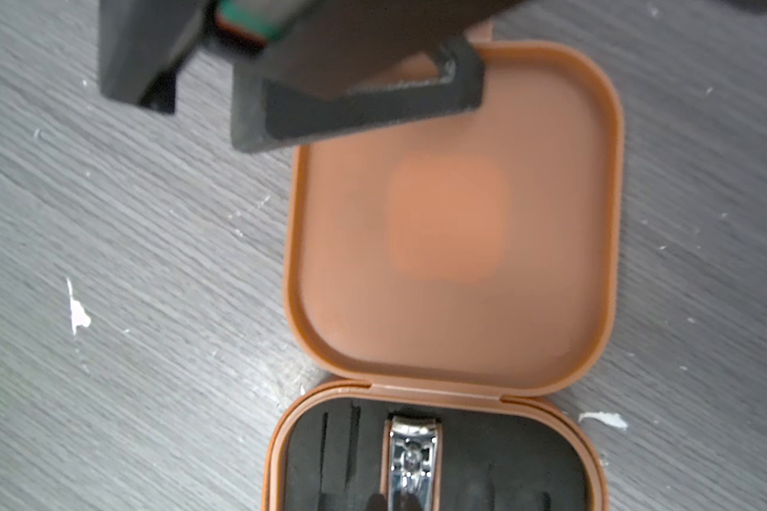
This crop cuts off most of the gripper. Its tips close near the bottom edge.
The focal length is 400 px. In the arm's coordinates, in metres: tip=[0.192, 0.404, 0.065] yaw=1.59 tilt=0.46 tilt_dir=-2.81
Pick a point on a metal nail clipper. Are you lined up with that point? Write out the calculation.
Metal nail clipper: at (412, 449)
Going straight down, the gripper lands at: (425, 445)
Gap right in the image ≈ -0.005 m
Gap up in the image ≈ -0.002 m
Image right, in the arm's axes = (cos(yaw), sin(yaw)) = (cos(1.59), sin(1.59)) = (-0.019, 1.000)
Image up, in the arm's axes = (-sin(yaw), cos(yaw)) = (-1.000, -0.019)
Move = gap right * image right + gap up * image up = -0.005 * (-0.019, 1.000) + (-0.002) * (-1.000, -0.019) = (0.002, -0.005) m
New position = tip + move = (0.192, 0.404) + (0.002, -0.005) = (0.194, 0.399) m
Distance to move = sqrt(0.002^2 + (-0.005)^2) = 0.005 m
Lined up (within 0.02 m)? 0.005 < 0.02, so yes
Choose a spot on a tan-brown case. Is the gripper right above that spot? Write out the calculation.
Tan-brown case: at (454, 308)
Going straight down, the gripper lands at: (425, 445)
Gap right in the image ≈ 0.009 m
Gap up in the image ≈ 0.042 m
Image right, in the arm's axes = (cos(yaw), sin(yaw)) = (cos(1.59), sin(1.59)) = (-0.019, 1.000)
Image up, in the arm's axes = (-sin(yaw), cos(yaw)) = (-1.000, -0.019)
Move = gap right * image right + gap up * image up = 0.009 * (-0.019, 1.000) + 0.042 * (-1.000, -0.019) = (-0.042, 0.008) m
New position = tip + move = (0.192, 0.404) + (-0.042, 0.008) = (0.150, 0.412) m
Distance to move = sqrt((-0.042)^2 + 0.008^2) = 0.043 m
Lined up (within 0.02 m)? 0.043 >= 0.02, so no
